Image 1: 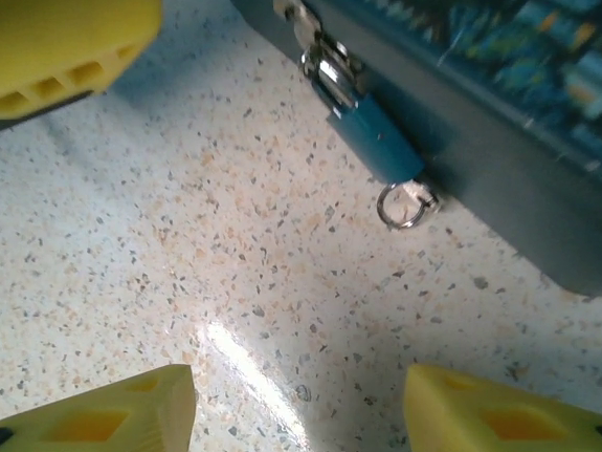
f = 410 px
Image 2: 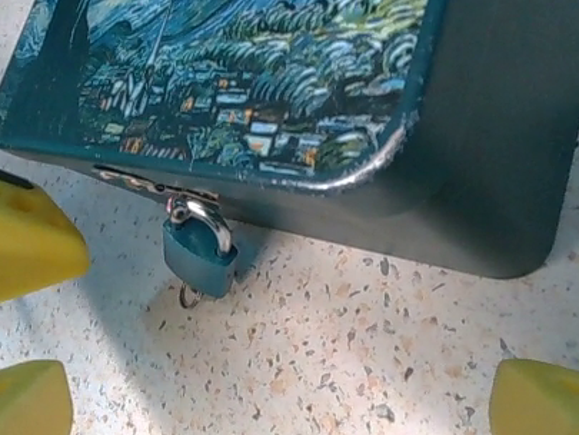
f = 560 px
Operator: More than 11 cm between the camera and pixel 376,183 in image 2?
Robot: nope
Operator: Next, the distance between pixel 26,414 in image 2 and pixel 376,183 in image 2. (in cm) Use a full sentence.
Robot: The Euclidean distance from pixel 26,414 in image 2 to pixel 376,183 in image 2 measures 6.0 cm.
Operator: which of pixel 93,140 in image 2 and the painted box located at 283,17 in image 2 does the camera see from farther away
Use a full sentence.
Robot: Given pixel 93,140 in image 2 and the painted box located at 283,17 in image 2, the farther one from the lens is pixel 93,140 in image 2.
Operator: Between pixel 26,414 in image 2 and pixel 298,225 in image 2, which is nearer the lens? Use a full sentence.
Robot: From the camera's viewpoint, the closer of pixel 298,225 in image 2 and pixel 26,414 in image 2 is pixel 26,414 in image 2.
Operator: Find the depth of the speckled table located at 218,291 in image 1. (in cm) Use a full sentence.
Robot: The image puts the speckled table located at 218,291 in image 1 at a depth of 14.8 cm.
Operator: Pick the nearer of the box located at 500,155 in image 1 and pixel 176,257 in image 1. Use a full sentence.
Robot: Out of the box located at 500,155 in image 1 and pixel 176,257 in image 1, closest to the camera is the box located at 500,155 in image 1.
